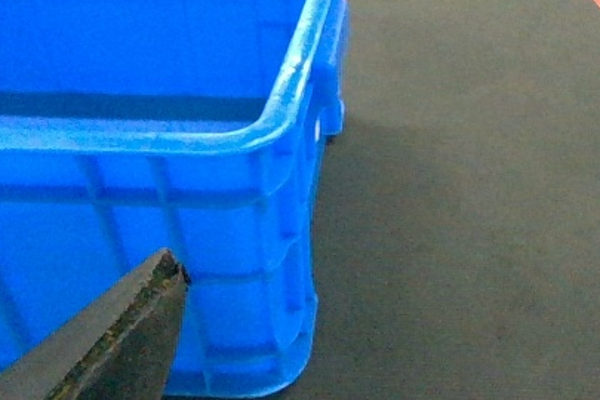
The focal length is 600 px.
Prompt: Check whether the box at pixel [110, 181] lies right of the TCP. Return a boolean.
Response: false

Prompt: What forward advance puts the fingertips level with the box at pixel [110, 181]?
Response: approximately 11.5 cm

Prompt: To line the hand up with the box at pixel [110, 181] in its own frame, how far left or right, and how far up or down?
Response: left 11.4 cm and down 6.4 cm

